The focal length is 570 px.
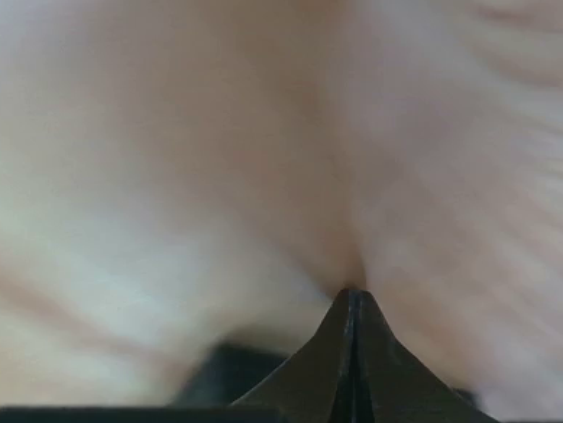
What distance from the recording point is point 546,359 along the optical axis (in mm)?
184

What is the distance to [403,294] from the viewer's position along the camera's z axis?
5.92 inches

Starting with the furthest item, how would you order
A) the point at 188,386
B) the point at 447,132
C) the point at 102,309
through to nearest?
the point at 188,386
the point at 102,309
the point at 447,132

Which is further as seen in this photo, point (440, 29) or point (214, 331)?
point (214, 331)

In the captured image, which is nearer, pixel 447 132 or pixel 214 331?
pixel 447 132

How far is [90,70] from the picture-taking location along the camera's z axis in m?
0.100

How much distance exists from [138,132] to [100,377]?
3.12 inches

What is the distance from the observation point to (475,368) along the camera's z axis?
181 mm

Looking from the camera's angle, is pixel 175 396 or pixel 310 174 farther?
pixel 175 396

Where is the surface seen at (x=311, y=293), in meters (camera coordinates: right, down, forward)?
(0.008, 0.021, 0.145)

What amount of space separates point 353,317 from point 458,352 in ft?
0.229

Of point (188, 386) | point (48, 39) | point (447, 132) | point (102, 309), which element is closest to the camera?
point (48, 39)

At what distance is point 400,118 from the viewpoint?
4.44 inches

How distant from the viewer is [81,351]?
0.488ft

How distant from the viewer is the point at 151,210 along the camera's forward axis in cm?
12.2

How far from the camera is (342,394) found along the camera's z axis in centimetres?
8.3

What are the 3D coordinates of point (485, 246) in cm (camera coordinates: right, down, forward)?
(5.3, 0.9, 14.2)

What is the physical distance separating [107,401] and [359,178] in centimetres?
9.9

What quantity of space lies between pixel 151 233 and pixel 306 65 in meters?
0.050

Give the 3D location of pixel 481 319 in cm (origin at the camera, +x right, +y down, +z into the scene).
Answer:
(6.0, 3.2, 16.3)

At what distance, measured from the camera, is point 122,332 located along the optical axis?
0.479 feet

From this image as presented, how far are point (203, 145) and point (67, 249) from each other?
0.039 m

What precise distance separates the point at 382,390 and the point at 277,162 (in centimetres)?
5.3
